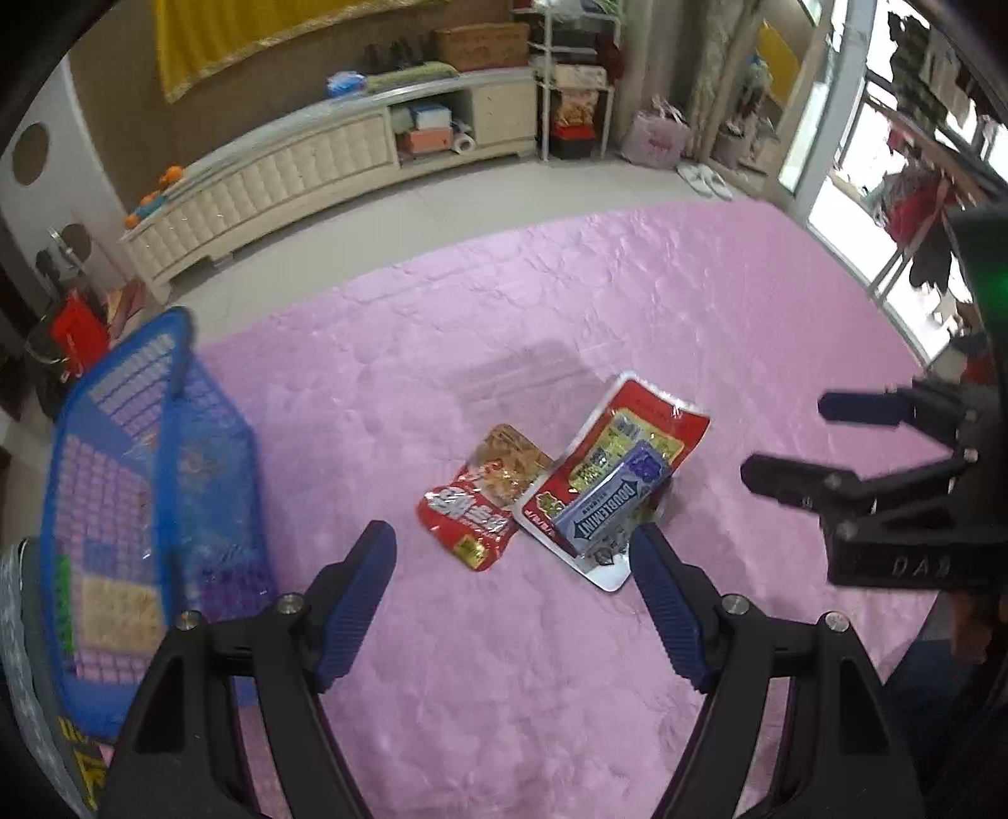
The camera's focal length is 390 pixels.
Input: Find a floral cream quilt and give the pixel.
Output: I'd need a view that shows the floral cream quilt, and this one doesn't.
Input: Where in the image can you see a pink quilt?
Output: (567, 662)
Input: What does the snack packets at pixel (567, 498) measure across, in millimetres?
Output: 71 millimeters
